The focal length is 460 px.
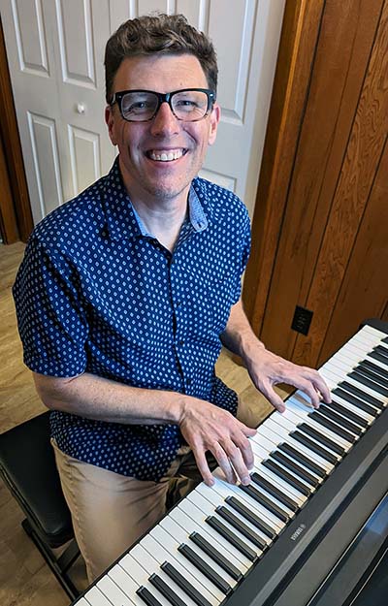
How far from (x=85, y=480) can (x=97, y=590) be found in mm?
327

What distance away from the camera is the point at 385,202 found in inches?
56.5

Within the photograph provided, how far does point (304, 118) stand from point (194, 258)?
803 millimetres

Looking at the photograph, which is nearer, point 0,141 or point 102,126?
point 102,126

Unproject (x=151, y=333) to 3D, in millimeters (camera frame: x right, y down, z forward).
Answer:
(-82, 59, 891)

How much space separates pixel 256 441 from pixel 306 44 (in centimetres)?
117

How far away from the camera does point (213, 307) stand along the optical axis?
101cm

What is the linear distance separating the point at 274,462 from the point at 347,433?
0.50 ft

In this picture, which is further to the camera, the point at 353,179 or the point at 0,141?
the point at 0,141

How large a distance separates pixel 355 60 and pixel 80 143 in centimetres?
140

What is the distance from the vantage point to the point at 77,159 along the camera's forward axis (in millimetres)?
2328

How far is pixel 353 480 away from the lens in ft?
2.42

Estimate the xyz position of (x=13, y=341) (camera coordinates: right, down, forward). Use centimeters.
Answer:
(-86, 18, 216)

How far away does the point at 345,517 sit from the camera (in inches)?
26.7

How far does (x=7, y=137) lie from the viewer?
259cm

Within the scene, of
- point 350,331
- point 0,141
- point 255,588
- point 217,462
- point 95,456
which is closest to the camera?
point 255,588

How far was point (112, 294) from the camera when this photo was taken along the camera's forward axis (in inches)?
32.9

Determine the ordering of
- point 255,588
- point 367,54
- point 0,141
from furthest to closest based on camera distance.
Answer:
point 0,141, point 367,54, point 255,588

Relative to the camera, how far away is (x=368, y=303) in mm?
1614

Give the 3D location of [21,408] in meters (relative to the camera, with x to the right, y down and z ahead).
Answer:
(-0.69, 0.42, 1.82)

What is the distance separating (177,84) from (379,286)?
1.07m

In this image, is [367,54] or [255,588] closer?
[255,588]

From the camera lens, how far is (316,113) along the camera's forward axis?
1437 millimetres
